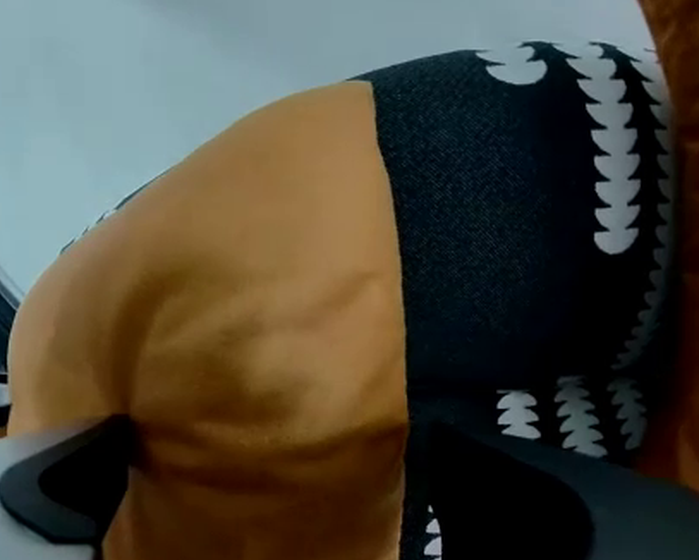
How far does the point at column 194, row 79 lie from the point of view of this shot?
Approximately 23.1 cm.
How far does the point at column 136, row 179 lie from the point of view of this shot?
Approximately 28.2 cm.
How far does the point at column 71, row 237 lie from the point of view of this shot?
Approximately 34.4 cm.
